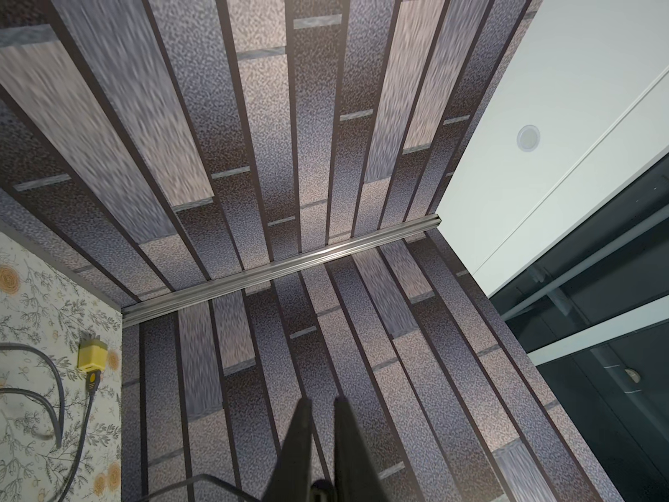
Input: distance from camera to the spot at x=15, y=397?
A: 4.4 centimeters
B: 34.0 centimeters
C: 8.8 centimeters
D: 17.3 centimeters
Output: B
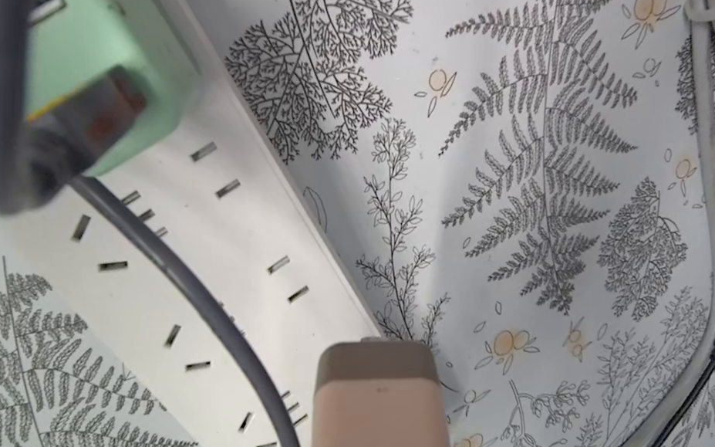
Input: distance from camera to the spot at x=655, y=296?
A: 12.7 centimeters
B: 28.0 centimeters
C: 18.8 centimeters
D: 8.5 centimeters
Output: B
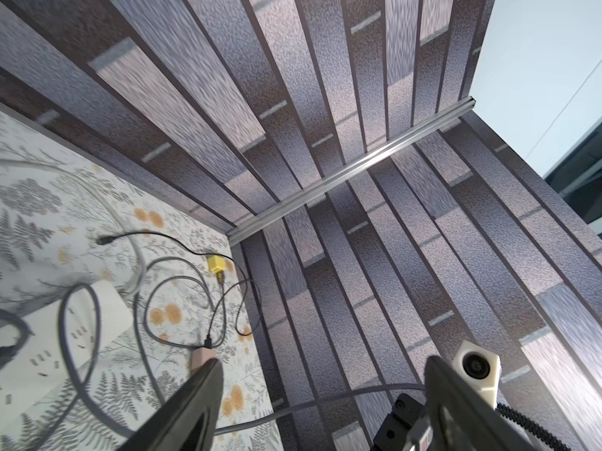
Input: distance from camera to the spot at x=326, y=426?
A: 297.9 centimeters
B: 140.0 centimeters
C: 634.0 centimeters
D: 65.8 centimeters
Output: D
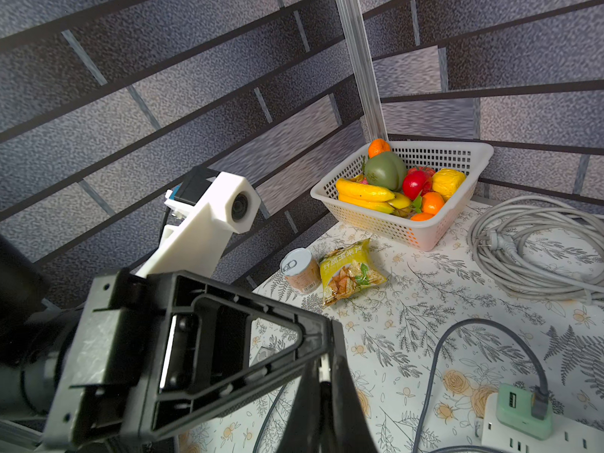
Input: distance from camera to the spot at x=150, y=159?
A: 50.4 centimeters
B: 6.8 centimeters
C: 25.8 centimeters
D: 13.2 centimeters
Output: A
